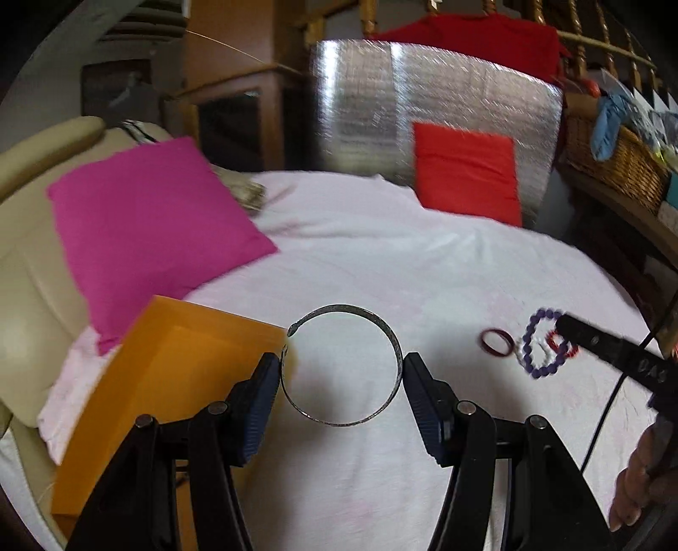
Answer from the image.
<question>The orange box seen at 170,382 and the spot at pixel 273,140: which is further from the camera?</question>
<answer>the spot at pixel 273,140</answer>
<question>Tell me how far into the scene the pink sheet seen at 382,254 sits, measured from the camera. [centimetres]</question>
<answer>around 49.7 centimeters</answer>
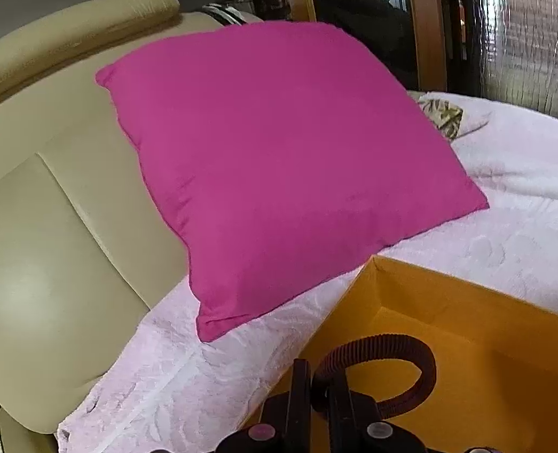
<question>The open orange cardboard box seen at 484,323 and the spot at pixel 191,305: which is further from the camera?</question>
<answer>the spot at pixel 191,305</answer>
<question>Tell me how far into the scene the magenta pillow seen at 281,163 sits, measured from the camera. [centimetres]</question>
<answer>around 29.7 centimeters</answer>
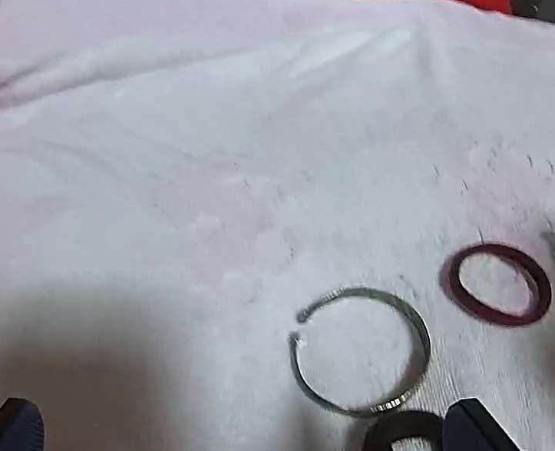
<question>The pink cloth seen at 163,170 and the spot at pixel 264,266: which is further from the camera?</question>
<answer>the pink cloth seen at 163,170</answer>
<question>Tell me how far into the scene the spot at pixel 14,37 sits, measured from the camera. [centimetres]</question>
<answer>around 42.0 centimeters</answer>
